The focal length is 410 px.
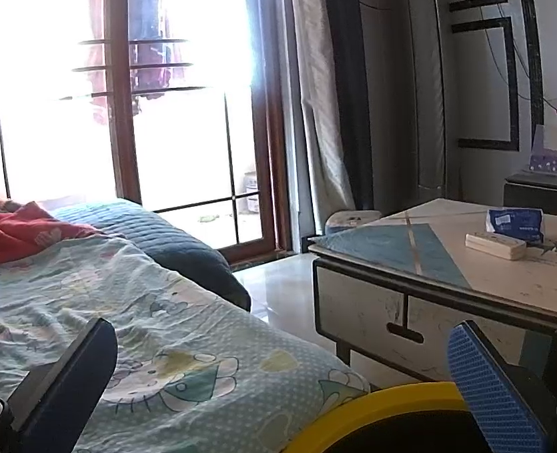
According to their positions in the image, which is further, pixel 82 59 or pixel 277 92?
pixel 277 92

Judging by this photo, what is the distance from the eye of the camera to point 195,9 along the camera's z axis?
1.89m

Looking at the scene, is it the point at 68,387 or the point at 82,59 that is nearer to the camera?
the point at 68,387

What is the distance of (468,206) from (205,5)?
163.0cm

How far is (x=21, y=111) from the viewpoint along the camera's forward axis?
4.951ft

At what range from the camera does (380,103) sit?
225.4cm

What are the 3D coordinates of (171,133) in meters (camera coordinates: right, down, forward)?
(-0.535, -0.465, 1.967)

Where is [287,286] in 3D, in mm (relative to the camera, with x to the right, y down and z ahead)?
(44, 285, 1935)

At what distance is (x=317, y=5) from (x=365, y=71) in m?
0.52

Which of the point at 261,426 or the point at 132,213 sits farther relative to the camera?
the point at 132,213

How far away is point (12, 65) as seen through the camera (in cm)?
143.3

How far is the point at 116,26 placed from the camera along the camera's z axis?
64.47 inches

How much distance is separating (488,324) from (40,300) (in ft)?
2.46

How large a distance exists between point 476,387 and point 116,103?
191.7 centimetres

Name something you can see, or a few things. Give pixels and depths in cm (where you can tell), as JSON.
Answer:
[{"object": "low white-and-blue table", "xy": [518, 287], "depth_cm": 69.1}, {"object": "sheet", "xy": [179, 373], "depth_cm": 30.9}, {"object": "glass balcony door", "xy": [112, 54]}, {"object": "flat white box", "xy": [496, 245], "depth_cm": 86.2}]

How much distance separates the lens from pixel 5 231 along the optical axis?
2.060 feet

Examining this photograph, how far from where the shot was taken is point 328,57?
189.3cm

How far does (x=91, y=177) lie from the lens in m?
1.76
